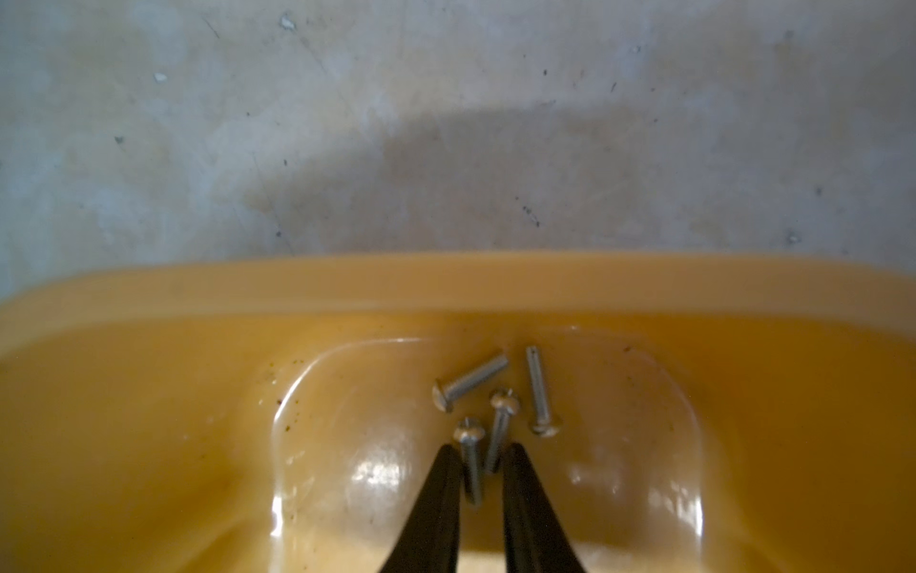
Query: What distance lies between the yellow tray seen at (278, 412) and the tips of the gripper? Use centimeters.
Result: My estimate: 5.6 cm.
Query: Which way in the onboard image, up or down, gets the tool pointing at the small silver round-headed screw seen at (469, 434)?
Result: Head up to aim at the small silver round-headed screw seen at (469, 434).
